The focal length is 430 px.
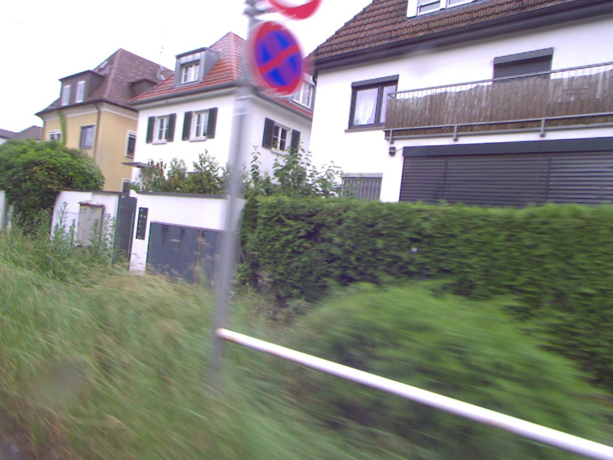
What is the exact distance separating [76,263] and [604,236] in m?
5.38

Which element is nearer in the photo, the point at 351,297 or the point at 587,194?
the point at 351,297

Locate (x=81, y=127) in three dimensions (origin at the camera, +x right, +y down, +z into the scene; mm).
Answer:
(-14937, -6491, 28863)

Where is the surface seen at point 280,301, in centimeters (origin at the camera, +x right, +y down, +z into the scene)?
(-43, 116, 726)

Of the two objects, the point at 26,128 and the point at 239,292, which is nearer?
the point at 239,292

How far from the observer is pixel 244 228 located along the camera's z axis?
7994 mm

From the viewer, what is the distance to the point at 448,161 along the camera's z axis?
32.9 ft

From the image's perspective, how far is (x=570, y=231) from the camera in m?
4.50

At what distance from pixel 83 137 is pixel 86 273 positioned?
28003 millimetres

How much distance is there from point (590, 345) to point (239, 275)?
5530mm

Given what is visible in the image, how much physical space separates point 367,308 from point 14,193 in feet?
47.4

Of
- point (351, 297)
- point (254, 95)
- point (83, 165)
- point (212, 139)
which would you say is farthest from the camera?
point (212, 139)

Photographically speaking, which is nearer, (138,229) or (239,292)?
(239,292)

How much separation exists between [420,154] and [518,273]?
614cm

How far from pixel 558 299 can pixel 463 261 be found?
104 centimetres

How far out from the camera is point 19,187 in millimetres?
14197

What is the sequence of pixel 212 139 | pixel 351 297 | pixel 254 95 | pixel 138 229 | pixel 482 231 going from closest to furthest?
pixel 254 95, pixel 482 231, pixel 351 297, pixel 138 229, pixel 212 139

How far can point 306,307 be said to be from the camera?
21.9 feet

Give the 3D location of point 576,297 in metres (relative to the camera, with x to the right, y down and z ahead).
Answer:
(2.78, 0.66, 4.40)

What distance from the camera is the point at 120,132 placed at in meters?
27.9

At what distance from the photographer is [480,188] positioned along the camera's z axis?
31.0ft

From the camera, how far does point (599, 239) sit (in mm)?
4383

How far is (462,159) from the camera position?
9.79 meters
